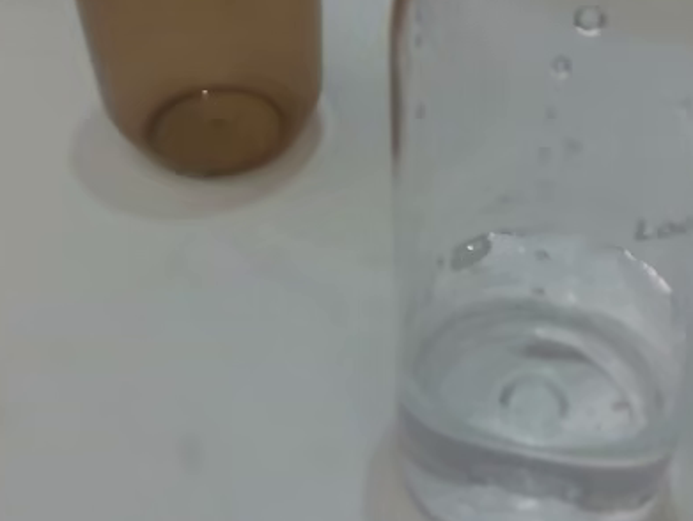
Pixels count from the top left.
What is the Euclidean distance between the surface at (179, 312) and the surface at (130, 516)? No need to be exact.
68 mm
How far into the scene is the surface at (32, 451), counting from the camera? No need to be exact.
284 mm
Find the depth of the surface at (103, 426). No need to be exact.
290 mm
